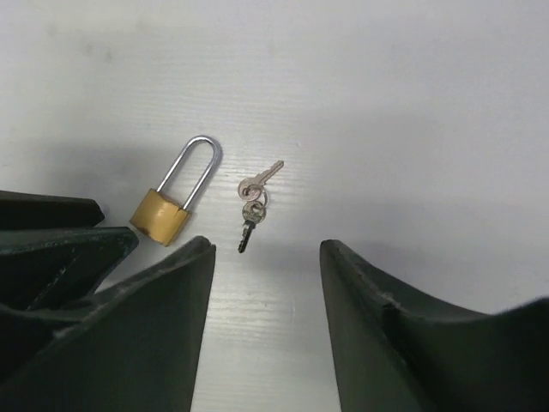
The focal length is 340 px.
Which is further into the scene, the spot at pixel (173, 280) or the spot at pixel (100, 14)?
spot at pixel (100, 14)
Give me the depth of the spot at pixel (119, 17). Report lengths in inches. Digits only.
9.1
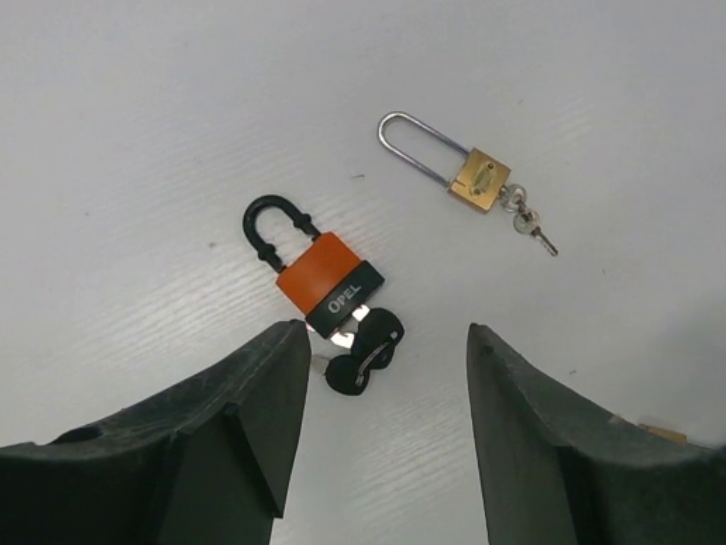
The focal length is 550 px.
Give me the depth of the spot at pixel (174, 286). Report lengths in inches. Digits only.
12.2
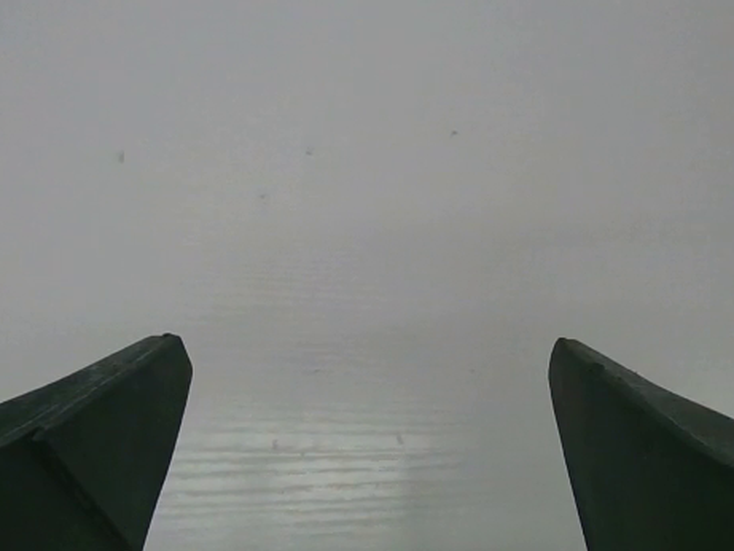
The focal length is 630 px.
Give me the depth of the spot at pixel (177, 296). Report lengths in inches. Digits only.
11.2
